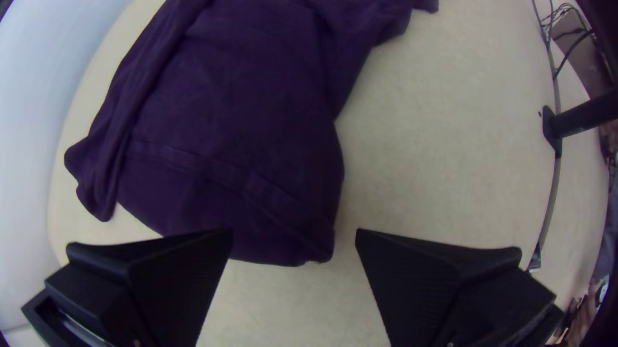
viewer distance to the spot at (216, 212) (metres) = 0.172
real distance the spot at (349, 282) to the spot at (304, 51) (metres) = 0.191
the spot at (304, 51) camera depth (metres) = 0.167
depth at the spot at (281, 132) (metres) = 0.163
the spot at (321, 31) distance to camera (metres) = 0.167
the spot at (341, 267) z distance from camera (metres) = 0.156
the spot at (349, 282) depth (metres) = 0.153
